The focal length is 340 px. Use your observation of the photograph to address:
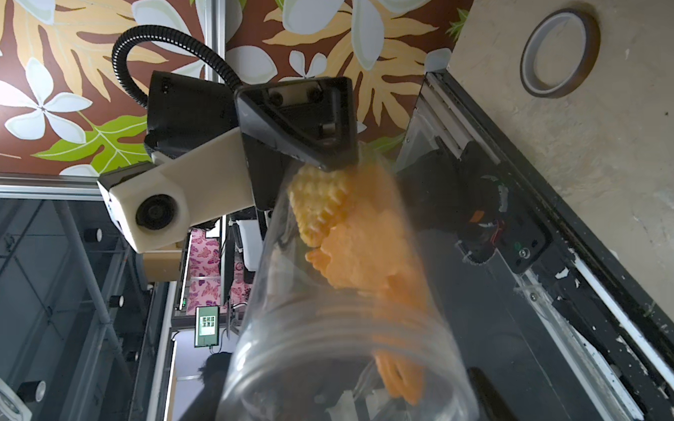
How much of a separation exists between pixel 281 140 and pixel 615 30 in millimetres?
383

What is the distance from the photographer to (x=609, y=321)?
1.133 feet

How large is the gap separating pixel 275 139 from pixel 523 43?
0.44 m

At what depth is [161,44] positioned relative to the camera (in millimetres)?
535

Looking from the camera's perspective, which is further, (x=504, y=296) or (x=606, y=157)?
(x=504, y=296)

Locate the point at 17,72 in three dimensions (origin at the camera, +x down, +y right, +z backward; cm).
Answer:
(-20.0, -49.7, -51.8)

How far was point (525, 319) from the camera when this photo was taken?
0.44m

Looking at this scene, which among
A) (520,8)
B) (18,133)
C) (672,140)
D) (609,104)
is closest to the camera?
(672,140)

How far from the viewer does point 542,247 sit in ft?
1.34

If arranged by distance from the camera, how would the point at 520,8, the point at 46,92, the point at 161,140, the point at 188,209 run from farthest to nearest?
the point at 46,92 > the point at 520,8 > the point at 161,140 > the point at 188,209

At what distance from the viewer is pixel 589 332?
1.198 ft

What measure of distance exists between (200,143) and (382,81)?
49.6cm

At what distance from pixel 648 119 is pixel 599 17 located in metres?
0.12

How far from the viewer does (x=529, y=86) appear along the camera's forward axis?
1.382ft

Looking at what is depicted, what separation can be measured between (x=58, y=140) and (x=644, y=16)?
0.84m

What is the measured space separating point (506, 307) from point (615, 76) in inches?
11.34

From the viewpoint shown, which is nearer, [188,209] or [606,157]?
[188,209]

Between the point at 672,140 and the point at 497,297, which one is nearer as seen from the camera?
the point at 672,140

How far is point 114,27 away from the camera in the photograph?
0.50 m

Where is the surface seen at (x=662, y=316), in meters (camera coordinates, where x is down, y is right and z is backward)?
(0.089, 0.293, -0.306)

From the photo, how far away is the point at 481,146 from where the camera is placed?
1.712 ft

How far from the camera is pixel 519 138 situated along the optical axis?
45.5 cm

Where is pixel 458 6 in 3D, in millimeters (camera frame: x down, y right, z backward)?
(-344, 219, -598)
